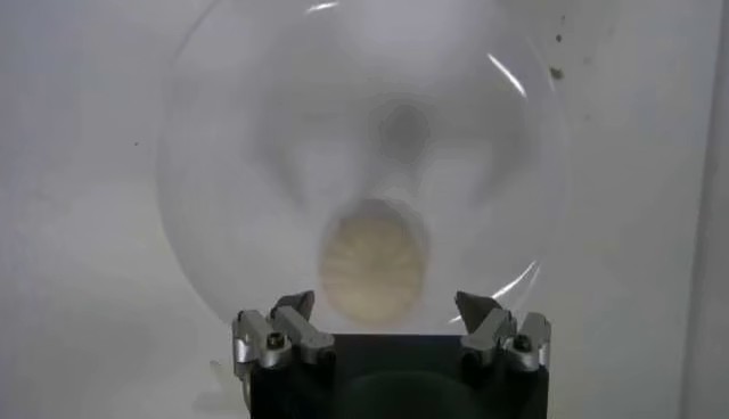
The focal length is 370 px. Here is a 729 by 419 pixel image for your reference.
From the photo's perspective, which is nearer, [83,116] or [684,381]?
[83,116]

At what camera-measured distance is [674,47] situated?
320 mm

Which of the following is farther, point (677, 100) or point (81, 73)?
point (677, 100)

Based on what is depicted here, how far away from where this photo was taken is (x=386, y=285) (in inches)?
12.10

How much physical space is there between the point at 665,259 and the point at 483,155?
19.6 centimetres

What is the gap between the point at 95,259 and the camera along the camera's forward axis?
0.941 feet

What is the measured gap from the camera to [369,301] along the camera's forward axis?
0.307m

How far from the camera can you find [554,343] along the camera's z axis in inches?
12.87

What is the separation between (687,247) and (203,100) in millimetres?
430

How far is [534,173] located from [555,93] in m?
0.072

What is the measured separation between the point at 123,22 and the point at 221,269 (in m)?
0.202

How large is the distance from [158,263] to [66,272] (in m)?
0.069

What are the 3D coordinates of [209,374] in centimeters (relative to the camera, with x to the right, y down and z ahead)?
(-12.9, 13.1, 29.9)

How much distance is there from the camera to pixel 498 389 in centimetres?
13.4

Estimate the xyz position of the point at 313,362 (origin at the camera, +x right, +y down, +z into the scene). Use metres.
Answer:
(-0.021, 0.059, 0.144)

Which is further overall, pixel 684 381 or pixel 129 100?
pixel 684 381

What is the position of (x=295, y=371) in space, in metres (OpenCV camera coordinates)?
(-0.028, 0.061, 0.140)

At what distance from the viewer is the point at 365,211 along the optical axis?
11.89 inches

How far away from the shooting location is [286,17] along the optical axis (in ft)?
0.905

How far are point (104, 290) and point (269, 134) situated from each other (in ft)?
0.581

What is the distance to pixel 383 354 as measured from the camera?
152mm
